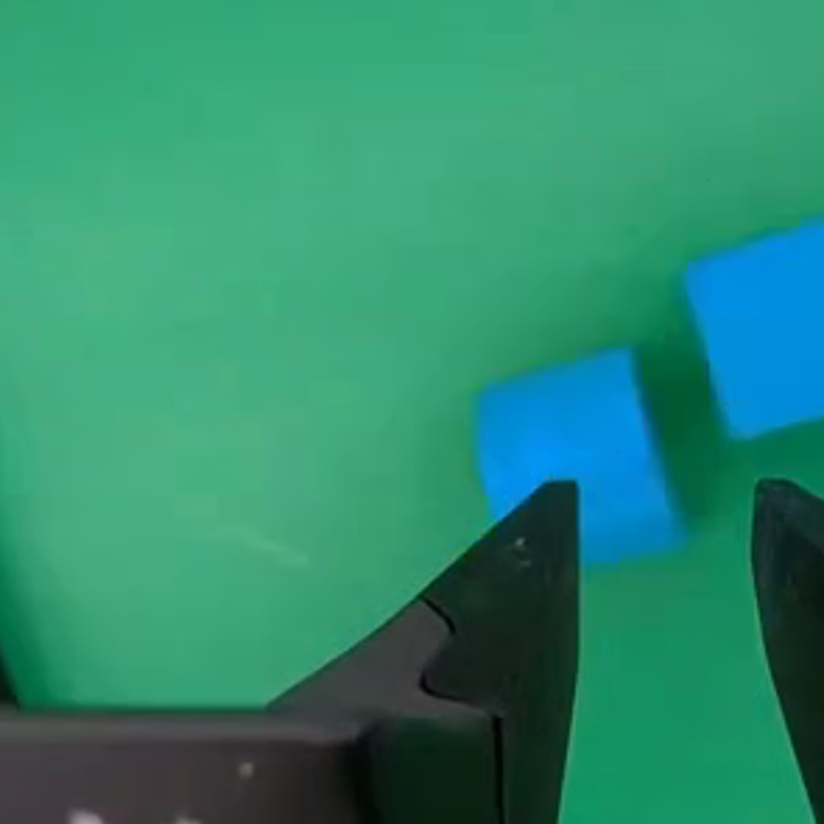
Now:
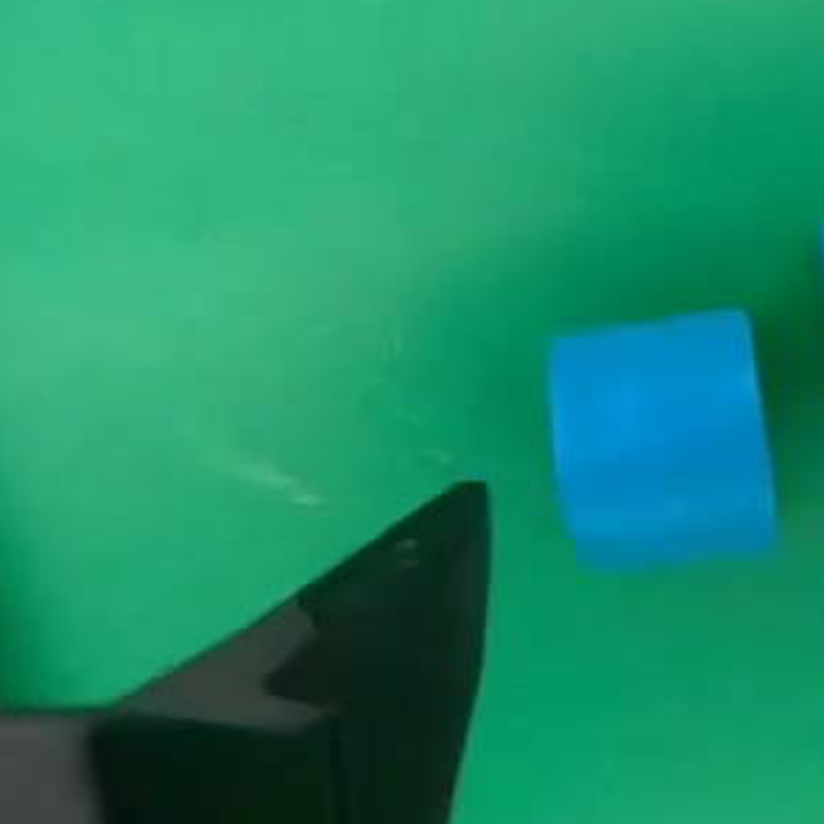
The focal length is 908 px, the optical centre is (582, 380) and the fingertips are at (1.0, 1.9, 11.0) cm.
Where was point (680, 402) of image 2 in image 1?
[582, 425]
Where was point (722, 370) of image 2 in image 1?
[612, 395]
